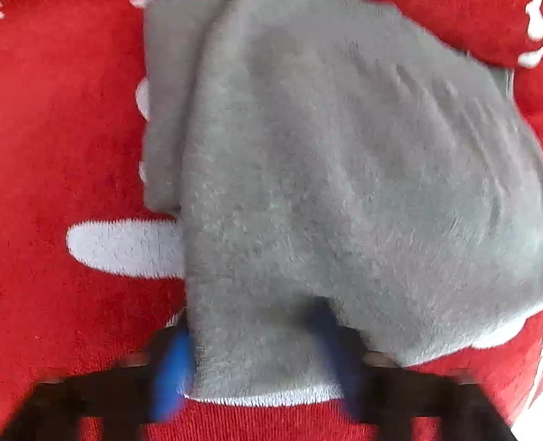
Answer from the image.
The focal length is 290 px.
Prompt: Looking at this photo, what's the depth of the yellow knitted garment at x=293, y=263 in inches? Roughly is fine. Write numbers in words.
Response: Not found.

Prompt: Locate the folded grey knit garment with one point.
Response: x=349, y=172

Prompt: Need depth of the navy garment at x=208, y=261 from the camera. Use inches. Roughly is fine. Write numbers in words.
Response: Can't see any navy garment.

